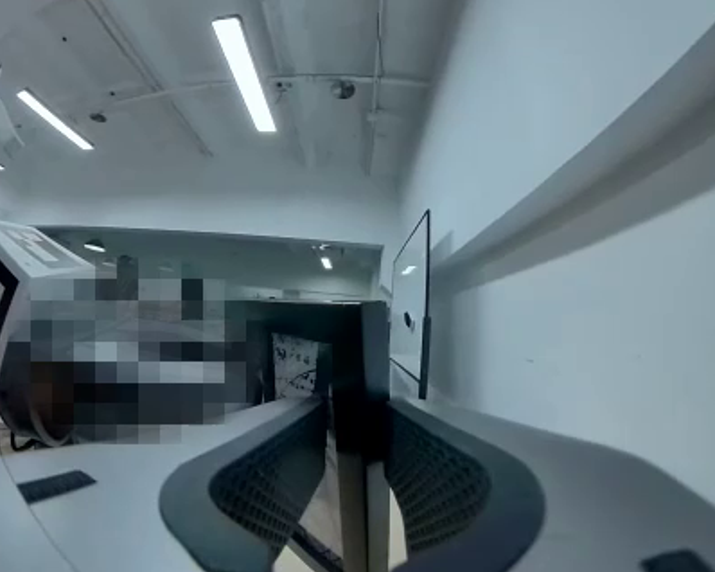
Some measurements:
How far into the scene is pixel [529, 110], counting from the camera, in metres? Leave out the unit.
0.65
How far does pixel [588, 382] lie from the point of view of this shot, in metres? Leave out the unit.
0.60
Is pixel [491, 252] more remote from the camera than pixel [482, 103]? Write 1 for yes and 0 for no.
1
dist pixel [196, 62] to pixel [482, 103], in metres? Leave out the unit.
2.65
